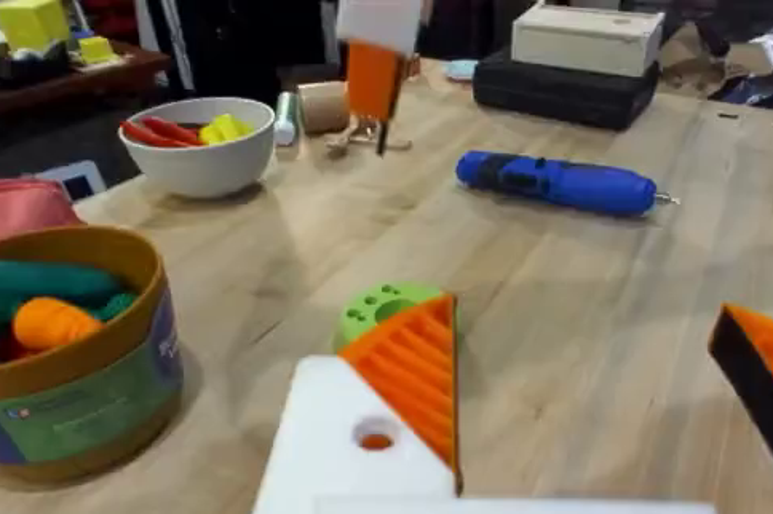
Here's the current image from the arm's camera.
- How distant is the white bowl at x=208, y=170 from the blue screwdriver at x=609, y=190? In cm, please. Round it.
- Somewhere around 39 centimetres.
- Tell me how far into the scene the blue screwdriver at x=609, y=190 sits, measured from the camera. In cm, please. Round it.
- I'd estimate 56 centimetres.
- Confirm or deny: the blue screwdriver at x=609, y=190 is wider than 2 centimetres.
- Yes.
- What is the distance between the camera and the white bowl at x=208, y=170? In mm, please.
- It's about 562 millimetres away.
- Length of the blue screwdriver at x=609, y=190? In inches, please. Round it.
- It comes to about 9 inches.
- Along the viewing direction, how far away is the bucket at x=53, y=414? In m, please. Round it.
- Looks like 0.29 metres.
